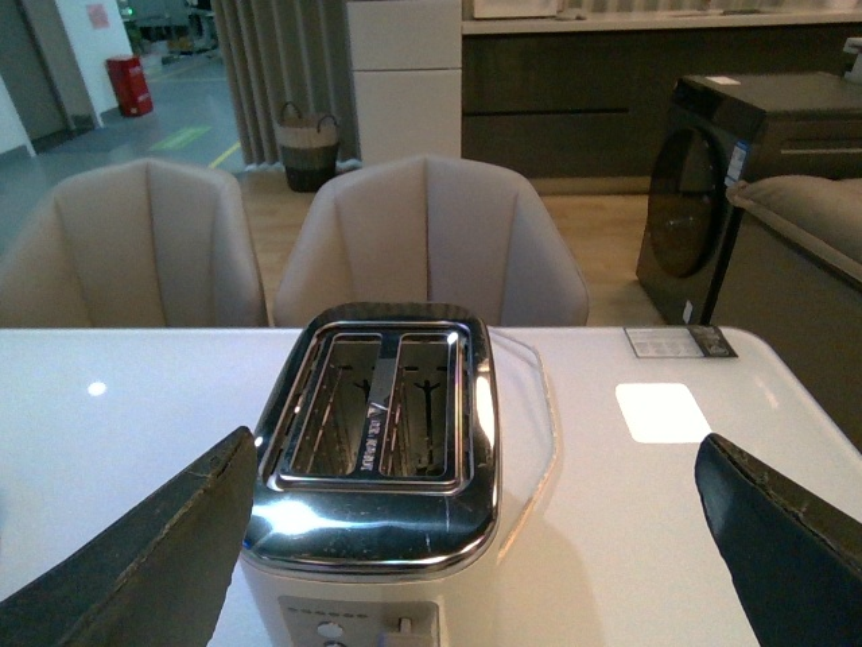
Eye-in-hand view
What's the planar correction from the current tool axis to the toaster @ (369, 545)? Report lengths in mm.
38mm left, 152mm down
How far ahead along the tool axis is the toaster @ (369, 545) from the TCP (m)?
0.098m
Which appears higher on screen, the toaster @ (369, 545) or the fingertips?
the fingertips
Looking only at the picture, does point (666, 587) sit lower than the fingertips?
yes
